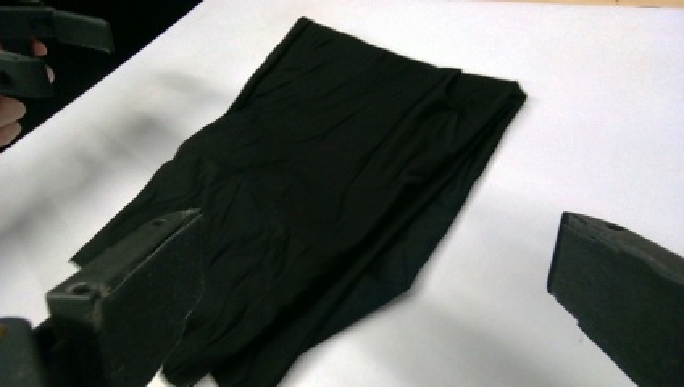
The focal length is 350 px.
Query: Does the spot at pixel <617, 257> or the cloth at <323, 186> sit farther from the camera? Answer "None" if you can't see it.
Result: cloth at <323, 186>
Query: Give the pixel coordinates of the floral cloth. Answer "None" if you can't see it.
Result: None
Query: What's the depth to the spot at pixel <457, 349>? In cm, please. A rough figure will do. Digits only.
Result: 15
